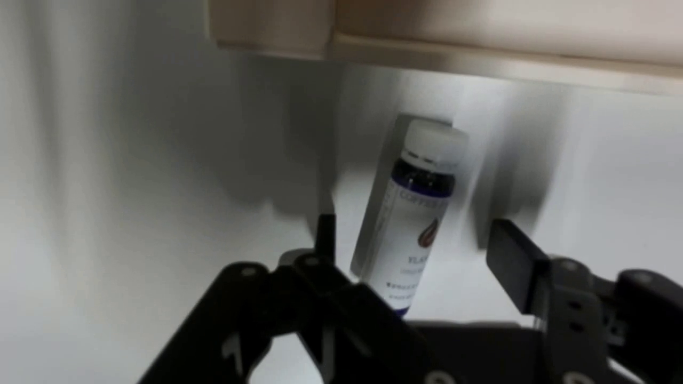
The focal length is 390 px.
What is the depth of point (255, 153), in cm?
15.2
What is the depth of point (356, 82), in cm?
14.3
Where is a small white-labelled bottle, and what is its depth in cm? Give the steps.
Pixel: (405, 240)
Edge pixels: (382, 205), (439, 226)
Size in the image = √((439 - 382)² + (226 - 205)²) = 61 px
Actual size ≈ 2.3 cm
Distance = focal length × actual size / size in the image = 390 × 2.3 / 61 = 14.7 cm
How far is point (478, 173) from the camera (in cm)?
15.9
